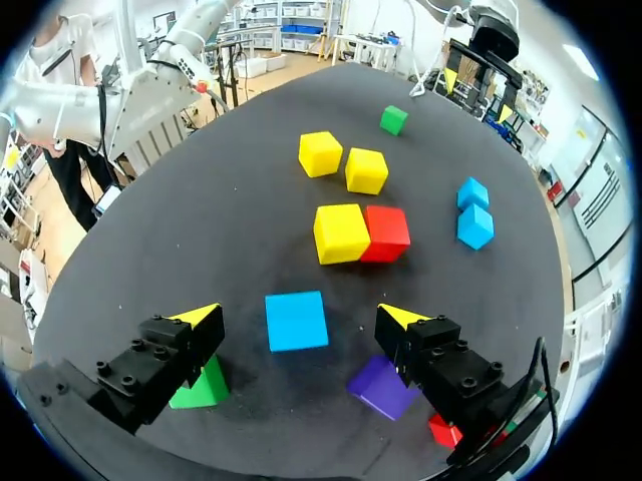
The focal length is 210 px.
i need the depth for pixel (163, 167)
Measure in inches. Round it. roughly 8 in
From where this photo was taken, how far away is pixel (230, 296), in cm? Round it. roughly 13 cm
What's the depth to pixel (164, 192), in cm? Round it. roughly 17 cm
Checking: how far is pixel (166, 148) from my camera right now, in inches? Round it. roughly 18 in
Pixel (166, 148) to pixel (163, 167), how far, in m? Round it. roughly 0.37 m
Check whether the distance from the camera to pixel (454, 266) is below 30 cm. yes
